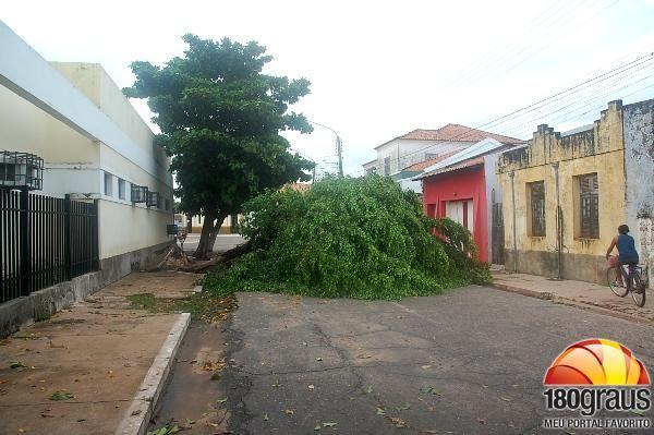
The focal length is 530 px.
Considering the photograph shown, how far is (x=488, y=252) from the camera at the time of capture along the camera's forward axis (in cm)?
1856

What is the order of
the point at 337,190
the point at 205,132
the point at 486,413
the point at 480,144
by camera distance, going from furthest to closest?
the point at 480,144, the point at 205,132, the point at 337,190, the point at 486,413

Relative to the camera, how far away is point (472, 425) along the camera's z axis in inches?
164

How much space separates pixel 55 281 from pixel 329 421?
698cm

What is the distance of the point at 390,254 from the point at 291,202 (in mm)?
3122

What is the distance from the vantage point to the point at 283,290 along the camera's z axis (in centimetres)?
1224

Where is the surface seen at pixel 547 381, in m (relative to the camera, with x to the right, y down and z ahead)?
(2.02, 1.49, 4.86)

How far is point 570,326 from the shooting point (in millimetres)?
8227

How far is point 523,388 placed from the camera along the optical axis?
5.08m

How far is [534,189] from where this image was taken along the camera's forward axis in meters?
15.4

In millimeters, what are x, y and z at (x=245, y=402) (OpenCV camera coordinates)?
(-728, 1662, 4770)

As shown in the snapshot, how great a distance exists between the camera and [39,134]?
11641mm

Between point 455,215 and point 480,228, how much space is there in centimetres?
218

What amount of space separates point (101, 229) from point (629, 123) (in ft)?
39.7

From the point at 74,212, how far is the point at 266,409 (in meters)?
7.64

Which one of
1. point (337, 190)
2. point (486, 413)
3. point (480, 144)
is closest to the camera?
point (486, 413)

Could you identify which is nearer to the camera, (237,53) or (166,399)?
(166,399)

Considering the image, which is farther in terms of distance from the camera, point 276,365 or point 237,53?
point 237,53

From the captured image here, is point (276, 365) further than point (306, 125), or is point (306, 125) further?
point (306, 125)

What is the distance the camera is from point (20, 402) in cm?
450

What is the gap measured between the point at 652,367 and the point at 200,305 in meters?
7.82

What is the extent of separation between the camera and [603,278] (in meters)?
12.5

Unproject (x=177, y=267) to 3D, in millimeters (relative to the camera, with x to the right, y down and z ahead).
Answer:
(-5122, 1714, 18172)
